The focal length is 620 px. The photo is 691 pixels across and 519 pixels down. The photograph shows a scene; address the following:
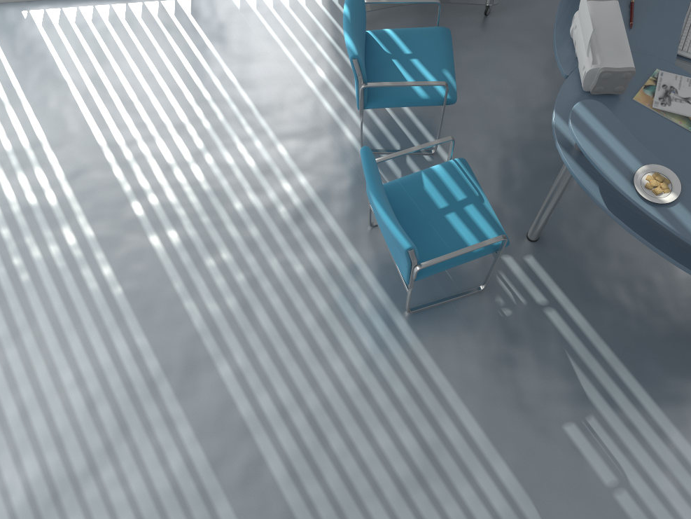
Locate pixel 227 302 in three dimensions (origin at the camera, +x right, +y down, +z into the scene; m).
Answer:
(-0.56, 0.20, 2.96)

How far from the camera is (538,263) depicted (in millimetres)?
3012

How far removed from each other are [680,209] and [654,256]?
100cm

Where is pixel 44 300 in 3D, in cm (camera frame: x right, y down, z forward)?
(-144, 20, 299)

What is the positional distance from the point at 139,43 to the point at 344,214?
168cm

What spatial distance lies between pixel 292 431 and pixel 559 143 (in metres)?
1.62

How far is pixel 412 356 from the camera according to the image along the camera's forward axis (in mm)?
2831

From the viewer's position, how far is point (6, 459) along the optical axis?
268 cm

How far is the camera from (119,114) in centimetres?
346

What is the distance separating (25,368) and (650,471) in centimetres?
278

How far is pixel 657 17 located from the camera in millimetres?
2662

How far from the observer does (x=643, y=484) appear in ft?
8.44

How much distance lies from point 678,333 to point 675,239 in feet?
2.74

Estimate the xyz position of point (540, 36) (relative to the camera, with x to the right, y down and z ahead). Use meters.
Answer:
(1.15, -1.31, 3.63)

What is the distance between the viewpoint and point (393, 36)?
312cm

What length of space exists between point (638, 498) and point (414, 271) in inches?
52.2

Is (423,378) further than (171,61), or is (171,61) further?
(171,61)

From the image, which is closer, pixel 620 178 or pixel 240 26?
pixel 620 178

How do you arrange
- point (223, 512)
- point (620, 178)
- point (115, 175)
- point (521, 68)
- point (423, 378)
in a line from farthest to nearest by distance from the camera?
point (521, 68) → point (115, 175) → point (423, 378) → point (223, 512) → point (620, 178)

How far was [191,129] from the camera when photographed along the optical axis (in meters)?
3.40

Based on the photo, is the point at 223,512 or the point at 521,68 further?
the point at 521,68

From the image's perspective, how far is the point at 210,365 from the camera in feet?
9.29

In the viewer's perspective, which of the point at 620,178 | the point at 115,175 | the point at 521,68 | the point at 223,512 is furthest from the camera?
the point at 521,68
